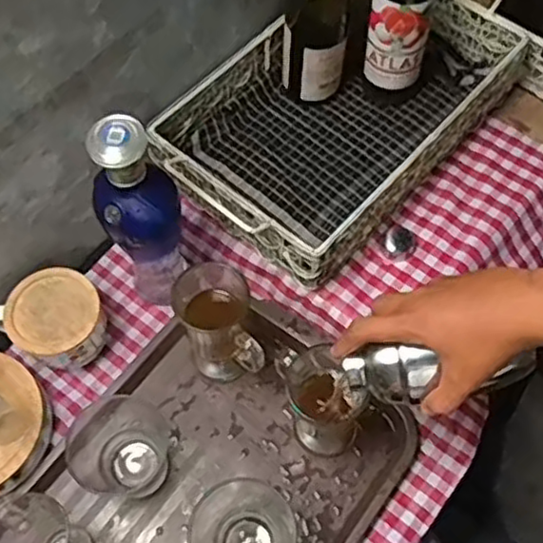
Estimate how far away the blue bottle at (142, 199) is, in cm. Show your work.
Opposite edges: (93, 124), (177, 278)
Actual size ~ 17.8 cm
Apparent size = sqrt((177 - 93)**2 + (278 - 124)**2) = 175 px
Focal length ~ 680 px
Distance from the camera = focal length * actual size / apparent size = 680 * 17.8 / 175 = 69.2 cm
